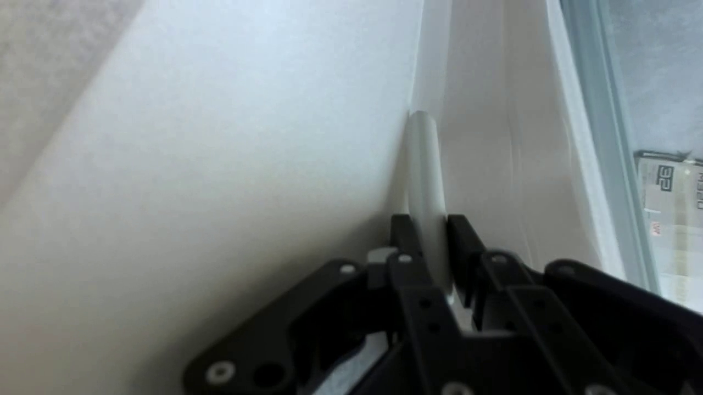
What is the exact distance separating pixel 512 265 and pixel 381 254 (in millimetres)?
43

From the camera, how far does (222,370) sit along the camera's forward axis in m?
0.08

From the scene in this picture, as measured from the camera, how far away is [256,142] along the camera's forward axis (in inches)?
5.03

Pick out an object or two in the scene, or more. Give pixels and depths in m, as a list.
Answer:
- slim white rod [422, 158]: 0.174 m

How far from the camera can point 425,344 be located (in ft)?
0.27

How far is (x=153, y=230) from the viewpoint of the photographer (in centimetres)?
10.4

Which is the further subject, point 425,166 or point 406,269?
point 425,166

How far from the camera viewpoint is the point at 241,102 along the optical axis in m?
0.13

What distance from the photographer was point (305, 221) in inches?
5.40

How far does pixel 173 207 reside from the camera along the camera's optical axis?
0.11 m

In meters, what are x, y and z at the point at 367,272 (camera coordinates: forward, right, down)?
(0.124, 0.004, 0.023)

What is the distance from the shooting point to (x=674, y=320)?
97 mm

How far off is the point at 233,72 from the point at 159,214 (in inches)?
1.93

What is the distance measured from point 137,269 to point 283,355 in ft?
0.14

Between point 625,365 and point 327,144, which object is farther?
point 327,144

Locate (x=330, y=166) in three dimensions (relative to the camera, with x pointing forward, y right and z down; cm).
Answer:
(14.8, -0.9, -1.2)

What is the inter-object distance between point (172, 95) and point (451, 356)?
0.10 metres
